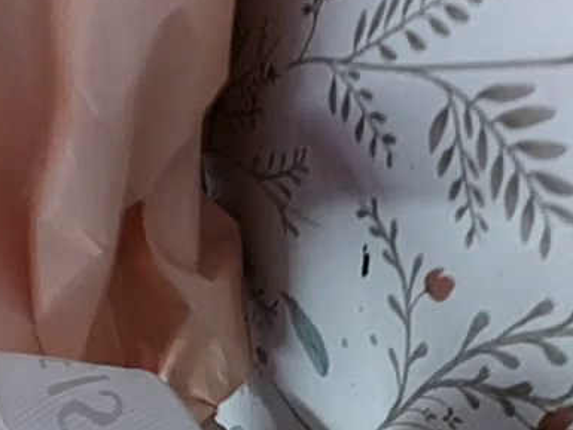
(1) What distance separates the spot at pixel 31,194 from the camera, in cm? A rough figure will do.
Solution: The camera is 10 cm from the spot at pixel 31,194.
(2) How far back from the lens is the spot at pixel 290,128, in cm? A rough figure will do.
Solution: Depth: 12 cm.
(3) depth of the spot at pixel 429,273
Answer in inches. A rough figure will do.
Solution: It's 3 in away.
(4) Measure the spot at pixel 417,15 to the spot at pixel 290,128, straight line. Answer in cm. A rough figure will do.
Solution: It's about 5 cm.
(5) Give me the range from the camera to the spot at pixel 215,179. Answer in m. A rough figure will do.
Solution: That's 0.17 m.
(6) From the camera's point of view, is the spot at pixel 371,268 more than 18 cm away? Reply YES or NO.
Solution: NO
